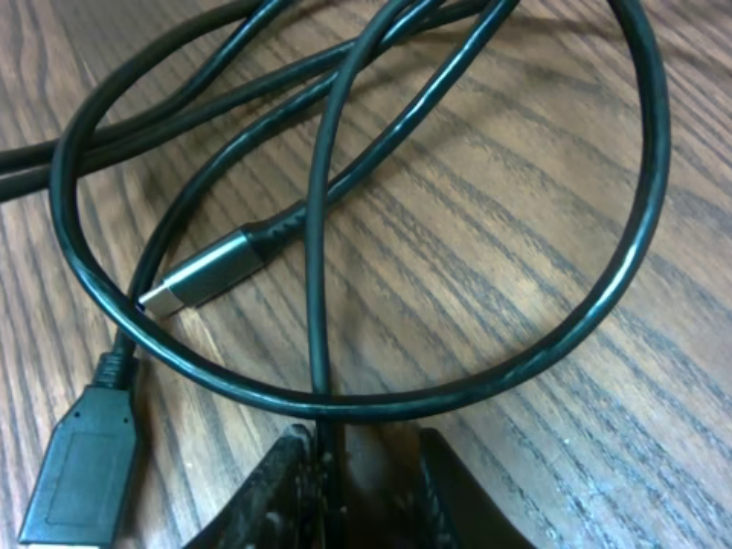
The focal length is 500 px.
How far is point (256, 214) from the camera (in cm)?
12.6
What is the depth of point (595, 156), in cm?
12.2
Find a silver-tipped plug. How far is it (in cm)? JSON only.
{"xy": [221, 266], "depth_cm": 11.0}
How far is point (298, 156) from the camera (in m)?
0.131
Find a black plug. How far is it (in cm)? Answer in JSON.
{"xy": [73, 516], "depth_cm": 9.3}
